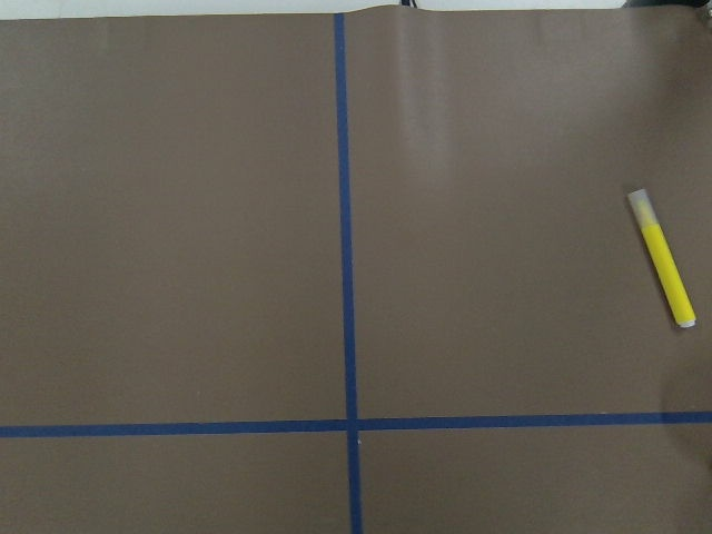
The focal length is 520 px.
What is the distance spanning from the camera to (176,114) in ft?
1.634

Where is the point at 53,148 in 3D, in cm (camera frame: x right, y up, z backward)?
(-29.0, 11.6, -49.4)

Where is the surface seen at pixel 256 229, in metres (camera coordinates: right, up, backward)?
(-0.093, 0.037, -0.483)

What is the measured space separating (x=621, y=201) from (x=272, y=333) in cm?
35.0

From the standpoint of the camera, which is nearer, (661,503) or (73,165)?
(661,503)

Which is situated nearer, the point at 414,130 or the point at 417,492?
the point at 417,492

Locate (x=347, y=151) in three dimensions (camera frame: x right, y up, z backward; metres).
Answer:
(-0.008, 0.112, -0.493)

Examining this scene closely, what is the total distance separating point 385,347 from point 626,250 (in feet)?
0.800

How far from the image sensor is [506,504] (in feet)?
1.484

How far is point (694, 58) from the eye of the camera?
507 millimetres

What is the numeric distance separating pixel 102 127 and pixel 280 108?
0.172 metres

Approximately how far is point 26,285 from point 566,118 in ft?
1.753

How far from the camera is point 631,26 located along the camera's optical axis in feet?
1.678

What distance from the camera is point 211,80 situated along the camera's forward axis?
50.3cm

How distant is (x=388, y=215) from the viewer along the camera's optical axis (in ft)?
1.591

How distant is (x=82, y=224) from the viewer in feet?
1.589

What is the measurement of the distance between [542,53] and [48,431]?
58.3 cm

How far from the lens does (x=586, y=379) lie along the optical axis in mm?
467

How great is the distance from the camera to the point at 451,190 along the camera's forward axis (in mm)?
488

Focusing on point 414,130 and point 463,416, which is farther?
point 414,130

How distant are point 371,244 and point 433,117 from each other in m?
0.138
